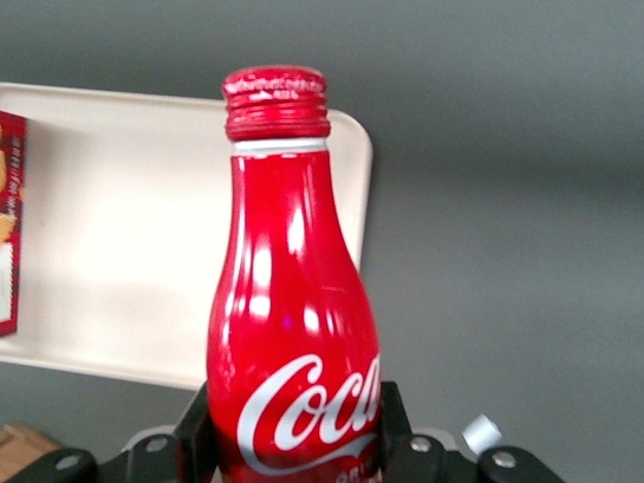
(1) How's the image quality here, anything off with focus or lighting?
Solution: It's a bit soft and grainy, with bright glare spots on the shiny surfaces.
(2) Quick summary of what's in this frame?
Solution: A red Coca-Cola bottle is held between black gripper fingers above a grey surface, with a cream tray behind it and part of a red package at the left edge.
(3) What's the distance from my viewpoint to the spot at [518, 58]? A rough figure will do.
Solution: Its depth is about 408 mm.
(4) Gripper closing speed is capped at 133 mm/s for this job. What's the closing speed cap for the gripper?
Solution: It's capped at 133 mm/s.
(5) From where this photo was taken, how far away is the bottle @ [293, 330]? A rough figure will do.
Solution: The bottle @ [293, 330] sits about 109 mm away.
